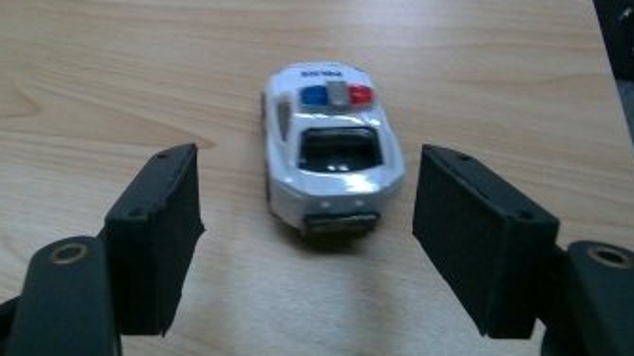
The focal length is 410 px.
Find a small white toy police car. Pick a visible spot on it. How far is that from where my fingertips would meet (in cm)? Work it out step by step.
Where the fingertips would meet: at (304, 182), depth ≈ 11.2 cm
Small white toy police car: at (332, 150), depth ≈ 11.6 cm
Ahead = object depth − fingertip depth = 11.6 − 11.2 = 0.4 cm
Right of the fingertips ≈ 0.8 cm
Down from the fingertips ≈ -0.9 cm
Straight-line distance = √(ahead² + right² + down²) = √(0.4² + 0.8² + (-0.9)²) = 1.3 cm
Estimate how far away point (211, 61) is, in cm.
17.4
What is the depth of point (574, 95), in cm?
16.3
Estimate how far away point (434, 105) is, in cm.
16.1
